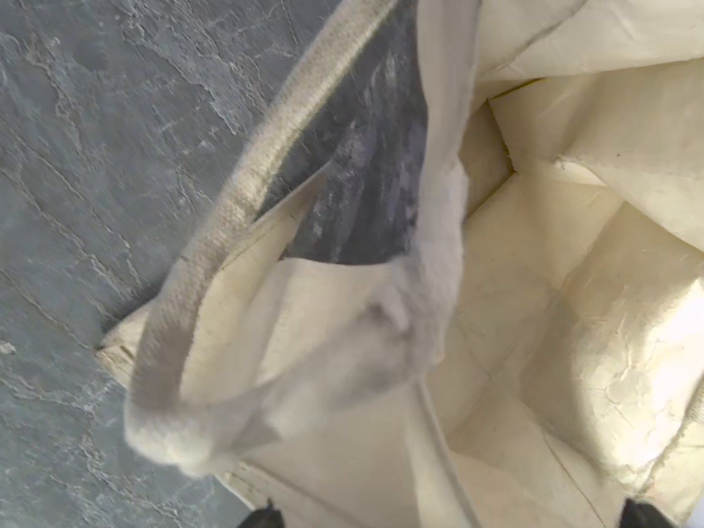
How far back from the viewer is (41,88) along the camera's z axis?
26.0 centimetres

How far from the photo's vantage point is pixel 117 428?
0.974 ft

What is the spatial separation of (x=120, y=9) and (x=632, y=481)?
37.1cm

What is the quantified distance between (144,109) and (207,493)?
0.225 meters

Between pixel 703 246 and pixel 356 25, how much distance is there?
0.201 m

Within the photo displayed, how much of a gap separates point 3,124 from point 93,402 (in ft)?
0.458

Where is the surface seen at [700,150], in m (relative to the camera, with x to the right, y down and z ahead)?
(0.163, -0.050, 0.189)

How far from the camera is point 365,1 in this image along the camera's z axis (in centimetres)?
16.3

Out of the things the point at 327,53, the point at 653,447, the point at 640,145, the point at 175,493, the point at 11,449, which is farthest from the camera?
the point at 175,493

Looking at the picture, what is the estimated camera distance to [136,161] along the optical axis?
0.281 meters

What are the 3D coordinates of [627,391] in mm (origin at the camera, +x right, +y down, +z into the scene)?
(162, 70, 245)

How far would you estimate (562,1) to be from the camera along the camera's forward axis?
15.2 centimetres

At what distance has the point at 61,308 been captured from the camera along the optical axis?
0.908 feet

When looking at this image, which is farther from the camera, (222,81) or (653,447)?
(222,81)

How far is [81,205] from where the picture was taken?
0.898 ft

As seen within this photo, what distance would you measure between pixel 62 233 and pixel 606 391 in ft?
1.015

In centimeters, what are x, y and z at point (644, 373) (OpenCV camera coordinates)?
(16.9, 5.9, 23.8)

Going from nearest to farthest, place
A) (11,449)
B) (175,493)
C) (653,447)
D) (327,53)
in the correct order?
(327,53) → (653,447) → (11,449) → (175,493)

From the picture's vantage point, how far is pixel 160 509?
315mm

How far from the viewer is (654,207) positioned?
224 millimetres

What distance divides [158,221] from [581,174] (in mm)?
251

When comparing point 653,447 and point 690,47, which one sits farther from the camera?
point 653,447

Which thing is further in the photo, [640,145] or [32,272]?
[32,272]
